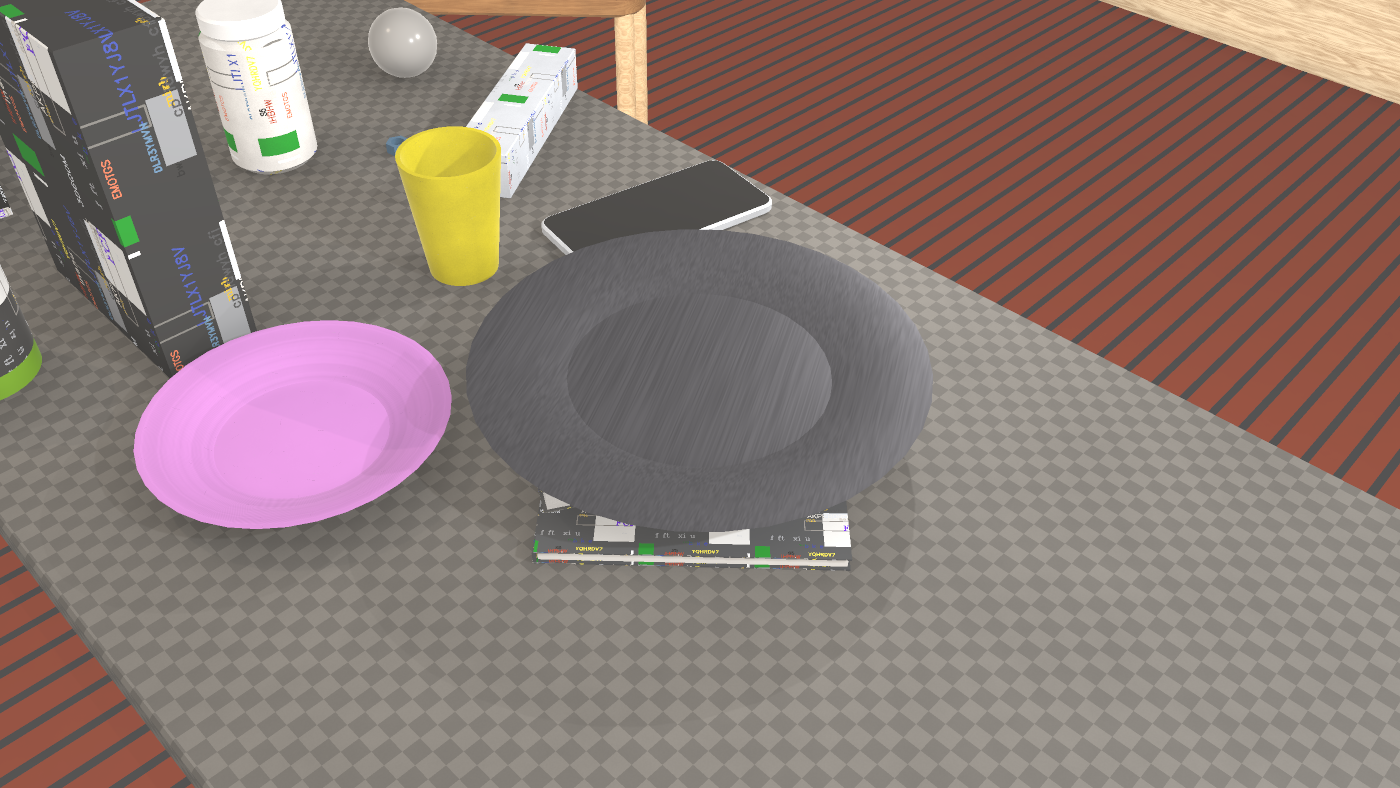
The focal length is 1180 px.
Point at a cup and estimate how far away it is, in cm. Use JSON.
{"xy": [454, 202], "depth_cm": 74.9}
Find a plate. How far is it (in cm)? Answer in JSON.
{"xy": [699, 380], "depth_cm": 68.6}
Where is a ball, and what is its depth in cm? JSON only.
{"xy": [402, 42], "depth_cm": 98.6}
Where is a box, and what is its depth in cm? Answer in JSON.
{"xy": [119, 173], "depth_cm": 63.2}
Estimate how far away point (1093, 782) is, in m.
0.530
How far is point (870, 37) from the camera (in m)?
2.612
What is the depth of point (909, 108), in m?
2.369
